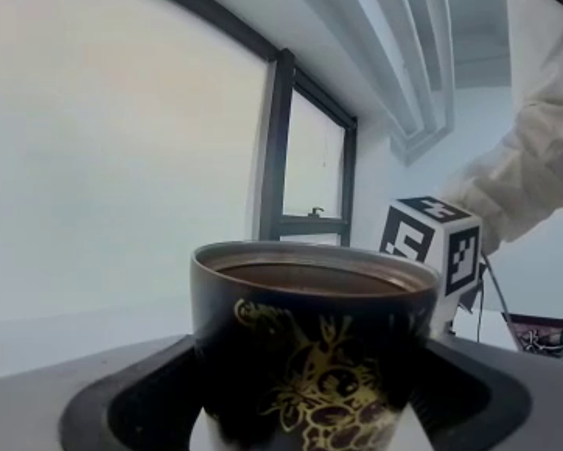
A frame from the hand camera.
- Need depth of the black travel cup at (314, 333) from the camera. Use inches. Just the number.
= 2.7
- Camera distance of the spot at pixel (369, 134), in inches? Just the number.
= 67.1
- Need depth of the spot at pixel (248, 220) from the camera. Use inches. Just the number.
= 42.1
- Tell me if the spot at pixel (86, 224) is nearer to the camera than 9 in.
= no
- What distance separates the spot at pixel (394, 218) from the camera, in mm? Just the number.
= 181
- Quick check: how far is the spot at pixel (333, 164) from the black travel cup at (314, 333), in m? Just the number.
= 1.670
